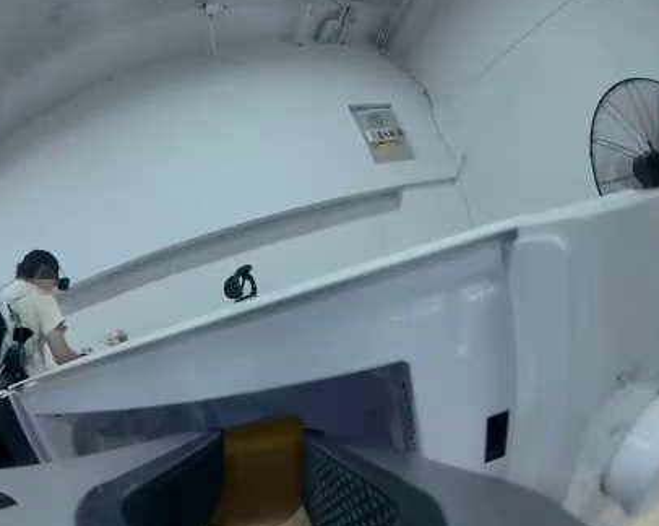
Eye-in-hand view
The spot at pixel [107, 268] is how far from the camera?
The distance between the lens and the spot at pixel [107, 268] is 113.4 cm.
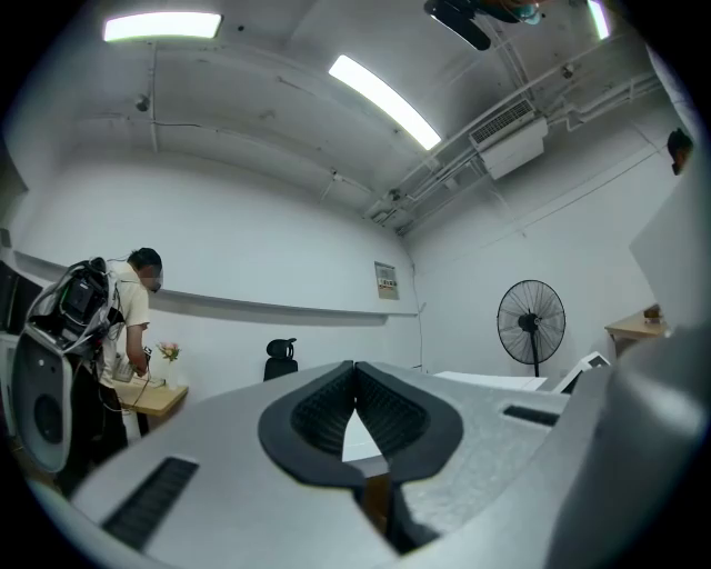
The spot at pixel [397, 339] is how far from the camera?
The distance between the lens and the spot at pixel [397, 339] is 229.1 cm.
